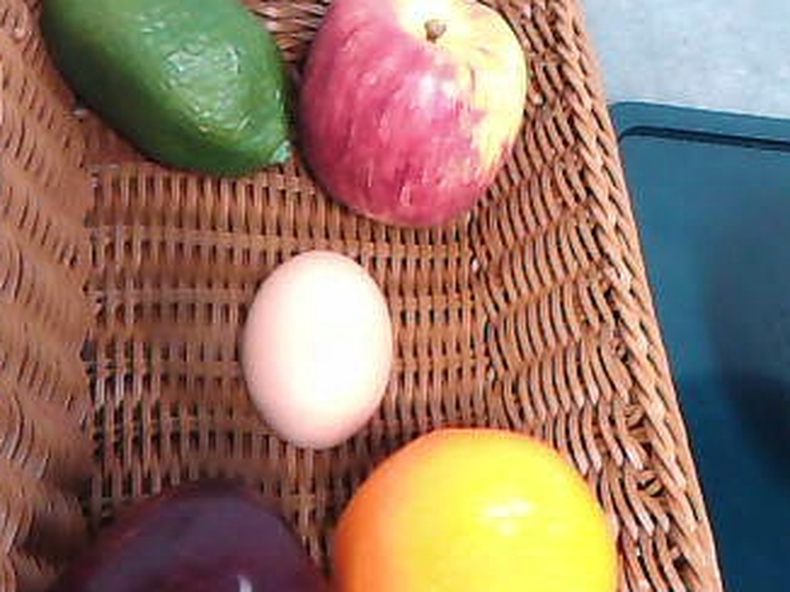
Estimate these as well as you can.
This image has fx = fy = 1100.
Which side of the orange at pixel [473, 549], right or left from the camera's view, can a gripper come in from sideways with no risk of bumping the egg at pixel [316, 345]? right
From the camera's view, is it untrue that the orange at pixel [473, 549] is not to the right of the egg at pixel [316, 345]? yes
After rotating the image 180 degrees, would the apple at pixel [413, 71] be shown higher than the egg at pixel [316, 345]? no
